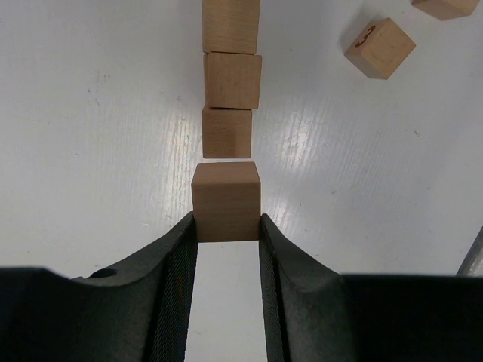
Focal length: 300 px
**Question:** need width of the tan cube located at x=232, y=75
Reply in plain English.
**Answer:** Width-wise, the tan cube located at x=232, y=75 comes in at 0.031 meters.

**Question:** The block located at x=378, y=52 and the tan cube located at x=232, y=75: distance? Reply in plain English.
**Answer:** Measured in 3D, the distance from the block located at x=378, y=52 to the tan cube located at x=232, y=75 is 0.114 meters.

